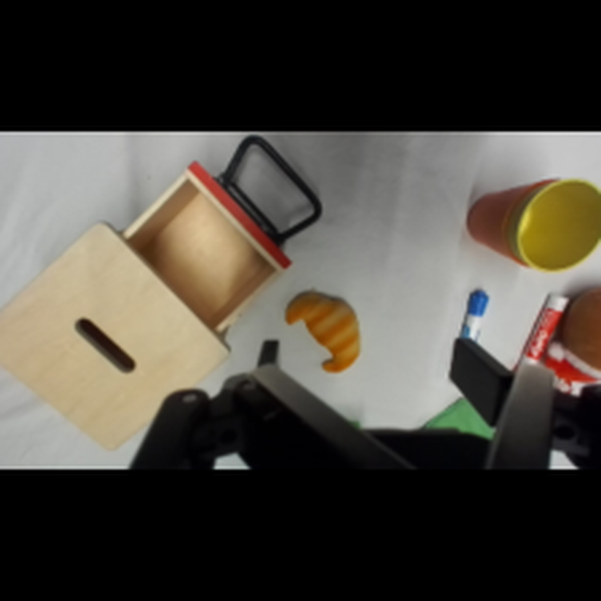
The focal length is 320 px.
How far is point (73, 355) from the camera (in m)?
0.29
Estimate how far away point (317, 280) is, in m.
0.40
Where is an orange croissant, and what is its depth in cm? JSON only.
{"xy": [331, 323], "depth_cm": 38.6}
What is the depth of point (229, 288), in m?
0.39
